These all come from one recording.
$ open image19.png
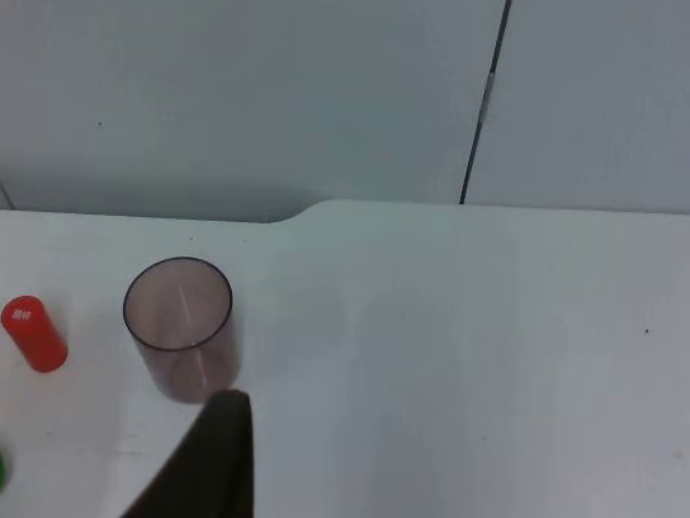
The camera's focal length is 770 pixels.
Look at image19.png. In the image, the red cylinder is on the left.
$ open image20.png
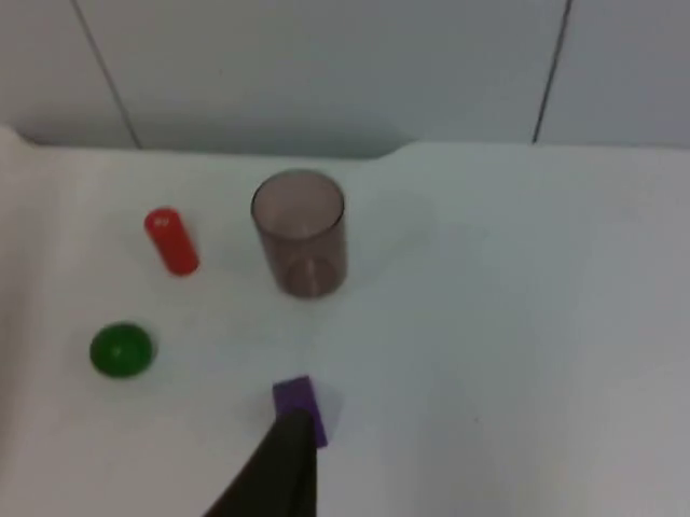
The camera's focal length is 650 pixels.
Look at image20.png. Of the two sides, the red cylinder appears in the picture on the left.
